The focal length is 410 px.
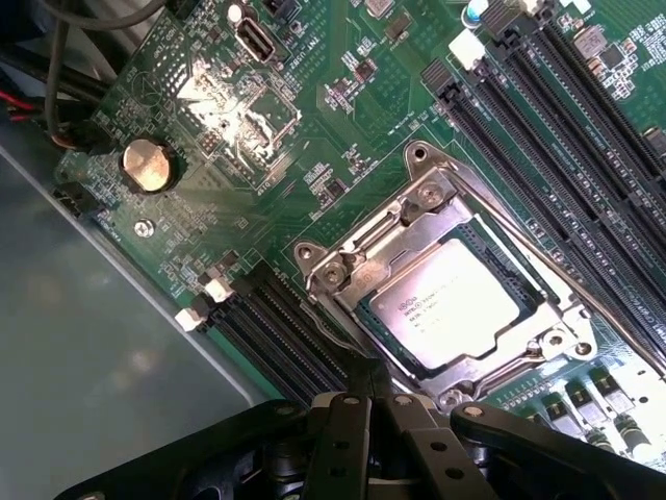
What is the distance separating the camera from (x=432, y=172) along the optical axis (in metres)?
0.136

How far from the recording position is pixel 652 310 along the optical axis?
139 mm

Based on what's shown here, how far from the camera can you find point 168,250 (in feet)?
0.564

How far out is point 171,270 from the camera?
0.574ft

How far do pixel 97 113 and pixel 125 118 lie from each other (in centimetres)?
1.2

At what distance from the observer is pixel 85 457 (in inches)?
7.99

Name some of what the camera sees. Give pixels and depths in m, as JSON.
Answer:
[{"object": "cpu cover", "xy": [416, 223], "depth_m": 0.140}]

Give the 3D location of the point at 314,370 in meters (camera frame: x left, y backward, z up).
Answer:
(0.007, -0.173, -0.049)

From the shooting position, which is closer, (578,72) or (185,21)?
(578,72)

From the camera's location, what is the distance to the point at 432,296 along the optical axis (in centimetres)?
14.7

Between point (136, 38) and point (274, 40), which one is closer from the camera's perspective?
point (274, 40)

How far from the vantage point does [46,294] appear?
17.4cm

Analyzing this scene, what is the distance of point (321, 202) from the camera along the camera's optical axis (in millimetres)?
152

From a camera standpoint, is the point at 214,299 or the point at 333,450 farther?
the point at 214,299

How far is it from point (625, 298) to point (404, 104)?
0.326 ft

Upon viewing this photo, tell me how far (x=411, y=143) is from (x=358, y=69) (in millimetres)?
30

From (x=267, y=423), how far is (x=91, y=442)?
15.6cm

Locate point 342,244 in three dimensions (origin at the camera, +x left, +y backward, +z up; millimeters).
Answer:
(-4, -151, 4)
